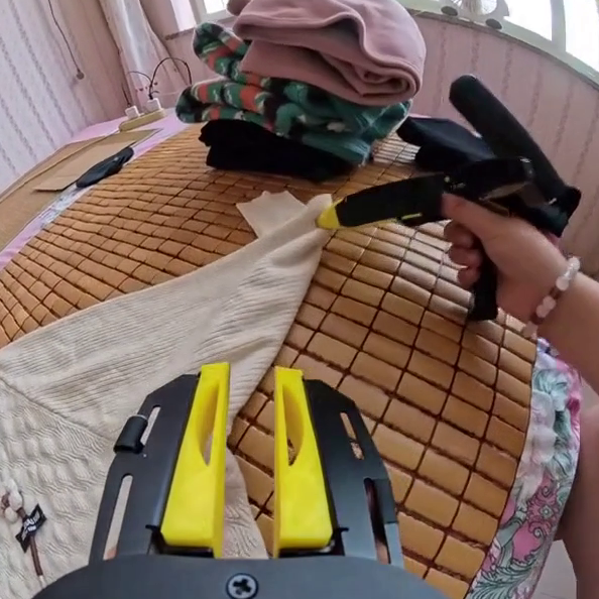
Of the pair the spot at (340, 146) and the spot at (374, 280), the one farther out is the spot at (340, 146).
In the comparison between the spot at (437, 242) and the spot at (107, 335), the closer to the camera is the spot at (107, 335).
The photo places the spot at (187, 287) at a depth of 10.7 inches.
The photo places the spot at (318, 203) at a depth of 11.7 inches.
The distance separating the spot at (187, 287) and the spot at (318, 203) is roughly 6.3 inches.
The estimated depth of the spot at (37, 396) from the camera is 7.6 inches.
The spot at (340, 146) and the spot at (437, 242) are 7.2 inches apart.
